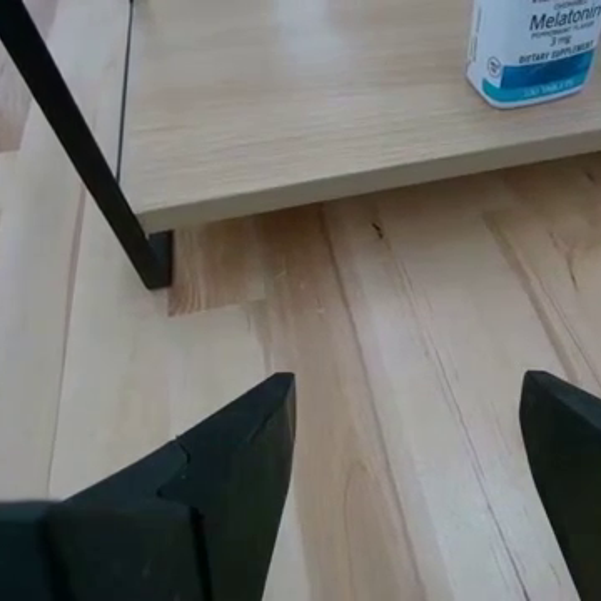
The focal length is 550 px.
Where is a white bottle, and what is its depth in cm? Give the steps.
Location: (533, 39)
Endpoints: (469, 54), (593, 54)
Apparent size = 593 - 469 = 124 px
Real size ≈ 5.2 cm
Depth = focal length * real size / apparent size = 550 * 5.2 / 124 = 23.1 cm
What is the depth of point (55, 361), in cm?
22.9
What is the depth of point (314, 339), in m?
0.23
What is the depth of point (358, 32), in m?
0.30
